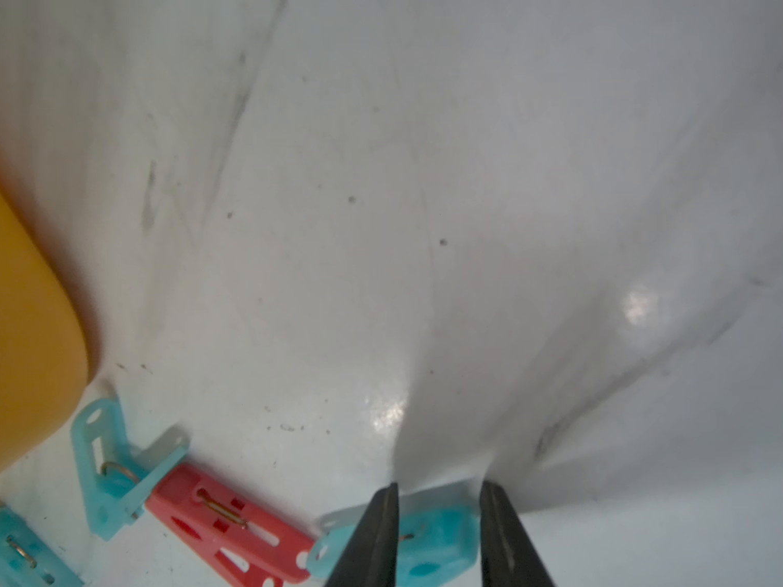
- Turn this picture through a half turn: is the red clothespin located at (202, 509) then on the right or left of it?
- Right.
- If the red clothespin located at (202, 509) were pushed to the left in the image, would it end up nearer the photo's centre?
- No.
